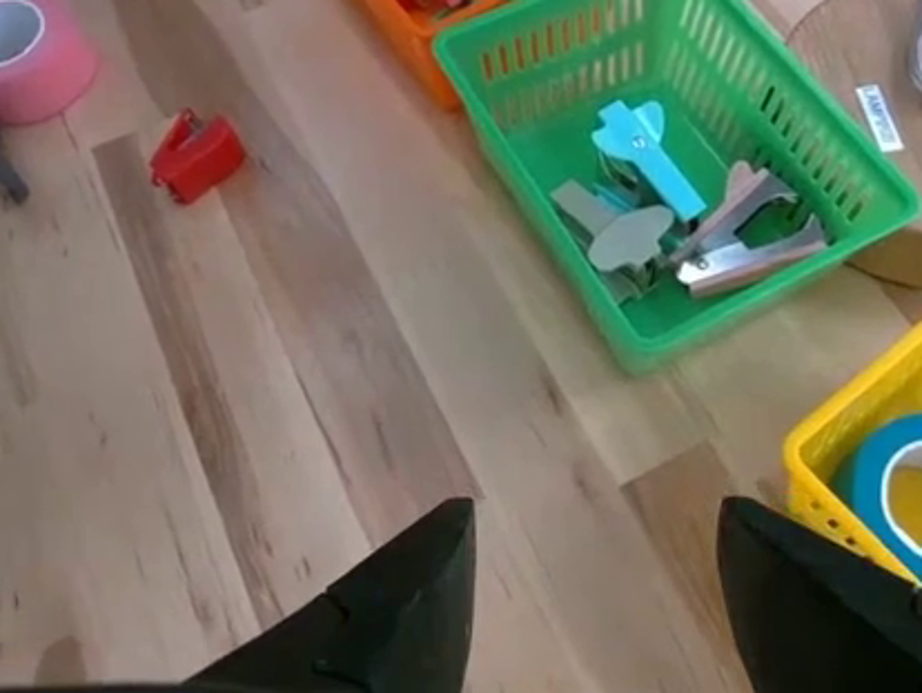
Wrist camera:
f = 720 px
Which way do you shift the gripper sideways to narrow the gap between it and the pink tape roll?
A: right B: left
B: left
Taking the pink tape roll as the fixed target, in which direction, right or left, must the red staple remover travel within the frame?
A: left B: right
A: left
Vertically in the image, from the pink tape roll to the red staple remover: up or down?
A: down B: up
A: down
